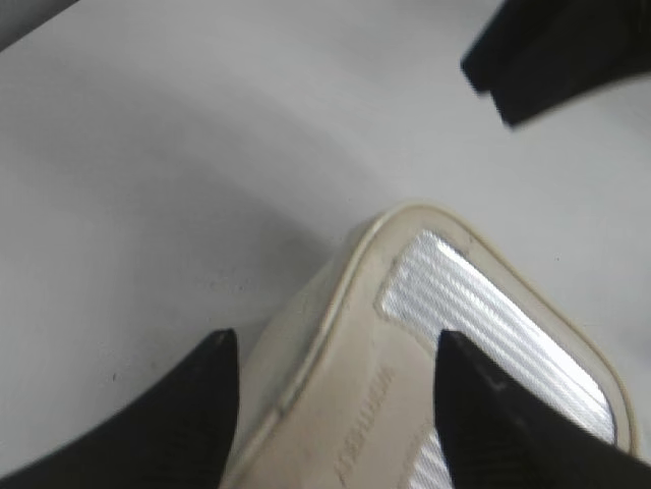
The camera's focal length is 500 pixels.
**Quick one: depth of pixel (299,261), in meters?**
0.317 m

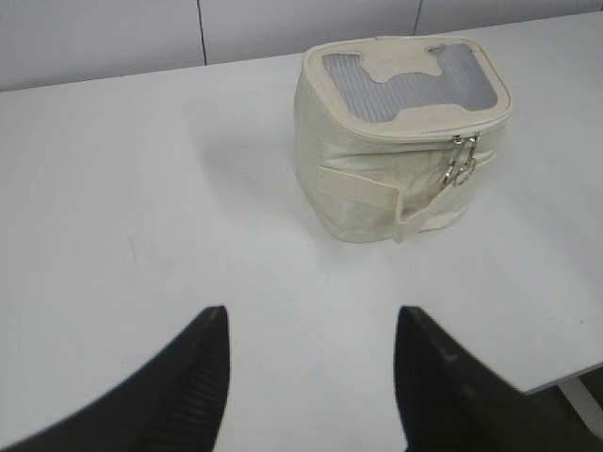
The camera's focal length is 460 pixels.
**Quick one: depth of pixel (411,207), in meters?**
0.409 m

